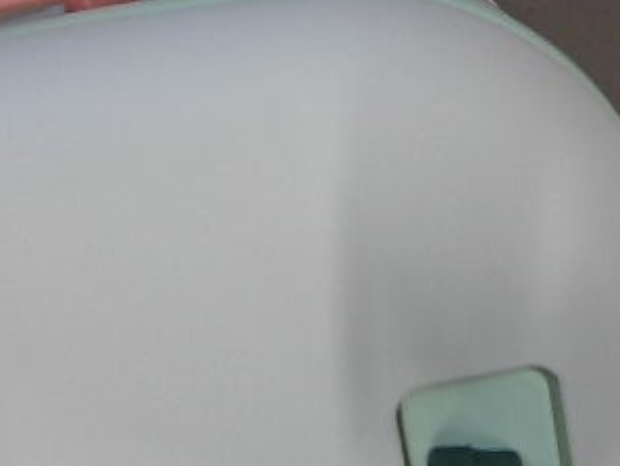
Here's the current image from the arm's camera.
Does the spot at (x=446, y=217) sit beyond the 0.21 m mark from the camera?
no
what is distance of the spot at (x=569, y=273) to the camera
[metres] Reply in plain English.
Its depth is about 0.141 m.
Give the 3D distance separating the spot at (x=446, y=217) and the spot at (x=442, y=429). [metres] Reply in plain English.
It comes to 0.034 m.
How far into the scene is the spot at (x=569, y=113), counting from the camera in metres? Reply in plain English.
That's 0.142 m.
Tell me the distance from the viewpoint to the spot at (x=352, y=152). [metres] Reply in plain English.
About 0.136 m.
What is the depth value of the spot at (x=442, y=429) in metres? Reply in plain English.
The spot at (x=442, y=429) sits about 0.148 m away.
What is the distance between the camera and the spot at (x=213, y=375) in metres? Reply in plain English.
I'd estimate 0.147 m.
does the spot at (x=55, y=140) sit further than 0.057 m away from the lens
yes
